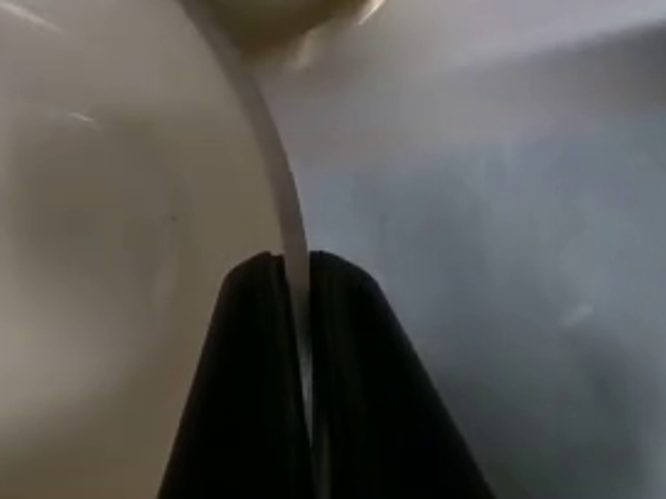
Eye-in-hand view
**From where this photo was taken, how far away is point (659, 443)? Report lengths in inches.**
24.2 inches.

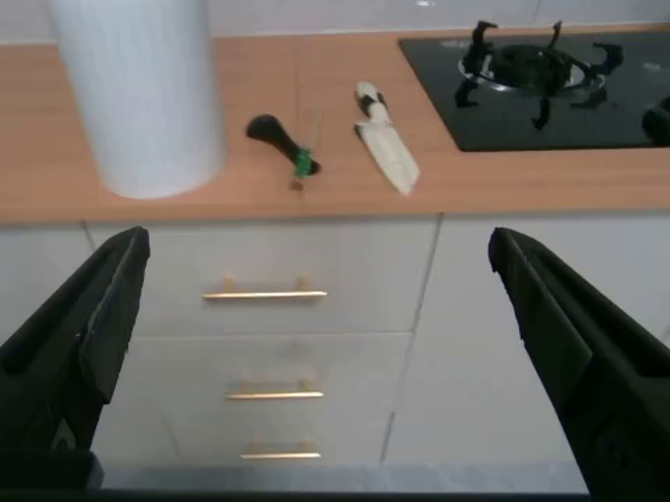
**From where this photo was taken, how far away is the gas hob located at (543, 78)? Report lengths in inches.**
27.4 inches.

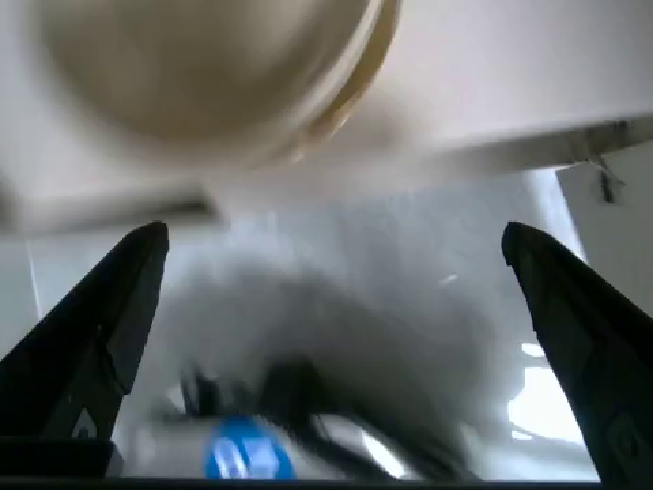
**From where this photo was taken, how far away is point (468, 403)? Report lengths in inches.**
24.9 inches.

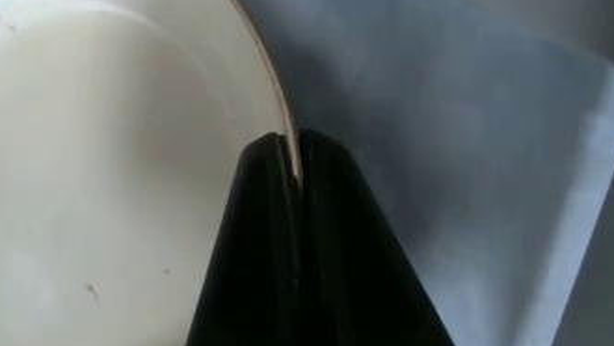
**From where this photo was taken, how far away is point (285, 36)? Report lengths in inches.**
29.4 inches.

